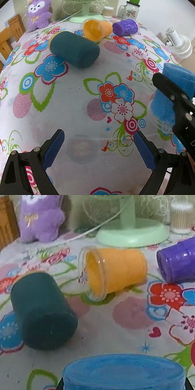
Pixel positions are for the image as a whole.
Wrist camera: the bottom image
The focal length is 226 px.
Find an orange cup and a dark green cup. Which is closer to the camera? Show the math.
Orange cup: pixel (115, 271), depth ~ 28.7 cm
Dark green cup: pixel (44, 315), depth ~ 22.1 cm
Comparison: 22.1 < 28.7
Answer: dark green cup
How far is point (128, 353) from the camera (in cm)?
24.2
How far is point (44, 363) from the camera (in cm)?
23.7
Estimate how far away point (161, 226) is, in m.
0.507
